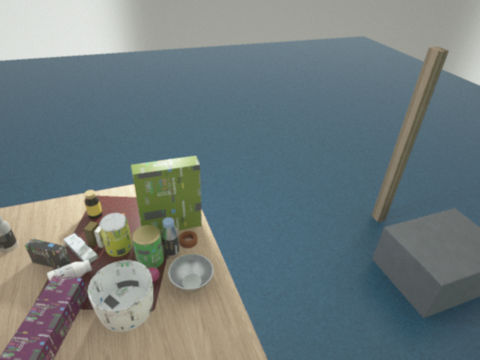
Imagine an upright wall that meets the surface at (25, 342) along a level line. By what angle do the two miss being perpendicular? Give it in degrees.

0

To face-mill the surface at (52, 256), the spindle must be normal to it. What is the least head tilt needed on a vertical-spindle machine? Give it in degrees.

90

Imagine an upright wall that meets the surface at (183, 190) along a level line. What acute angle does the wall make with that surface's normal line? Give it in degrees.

90

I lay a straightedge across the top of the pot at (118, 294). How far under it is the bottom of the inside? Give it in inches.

3.6

